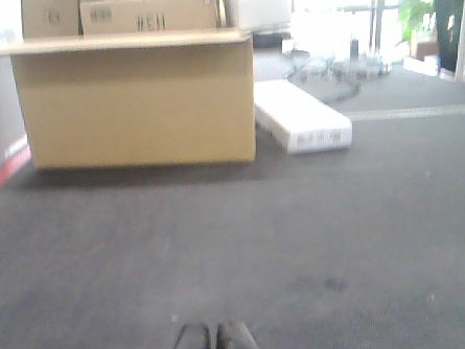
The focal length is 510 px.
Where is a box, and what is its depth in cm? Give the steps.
Pixel: (137, 98)
Edges: (21, 104), (252, 94)
Apparent size = sqrt((252 - 21)^2 + (104 - 94)^2) = 231 px
Actual size ≈ 44.6 cm
Distance = focal length * actual size / apparent size = 510 * 44.6 / 231 = 98.5 cm
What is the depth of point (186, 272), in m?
0.642
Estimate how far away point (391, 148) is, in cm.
106.9
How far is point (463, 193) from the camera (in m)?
0.821
